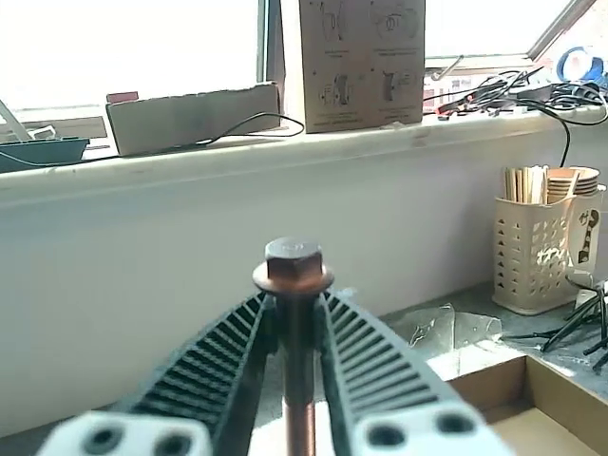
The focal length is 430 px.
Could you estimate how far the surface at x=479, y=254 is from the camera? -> It's 68 cm away.
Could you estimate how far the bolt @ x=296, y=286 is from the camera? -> It's 11 cm away.
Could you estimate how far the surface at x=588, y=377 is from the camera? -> It's 46 cm away.
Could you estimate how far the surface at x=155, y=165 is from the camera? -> It's 42 cm away.
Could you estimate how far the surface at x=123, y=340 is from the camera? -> It's 48 cm away.
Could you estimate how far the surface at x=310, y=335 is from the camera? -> It's 12 cm away.
